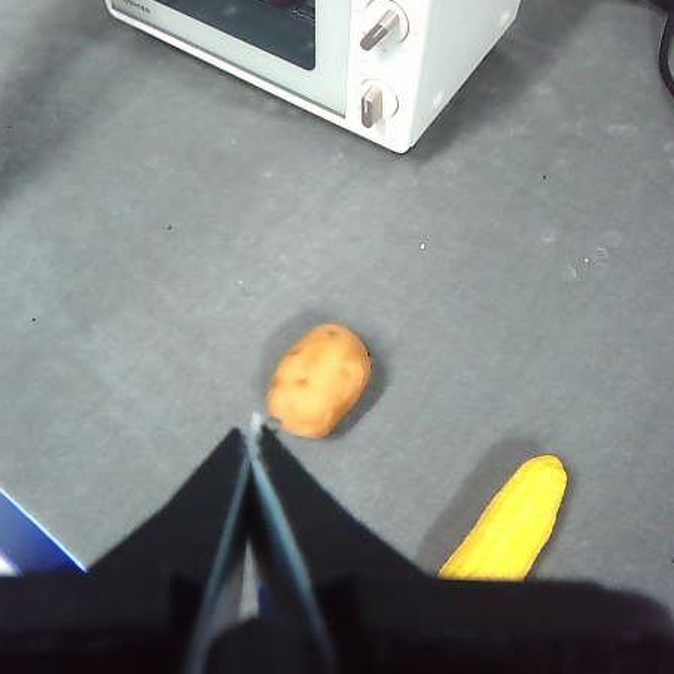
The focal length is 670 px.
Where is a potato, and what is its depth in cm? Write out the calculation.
Pixel: (322, 375)
Edges: (281, 424), (356, 336)
Size in pixels = √((356 - 281)² + (424 - 336)²) = 116 px
Physical size ≈ 8.5 cm
Depth = focal length × physical size / size in pixels = 670 × 8.5 / 116 = 49.1 cm
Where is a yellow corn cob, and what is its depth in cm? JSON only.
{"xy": [500, 548], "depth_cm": 41.9}
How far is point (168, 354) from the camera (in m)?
0.55
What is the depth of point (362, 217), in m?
0.60
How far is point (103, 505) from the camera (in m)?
0.50
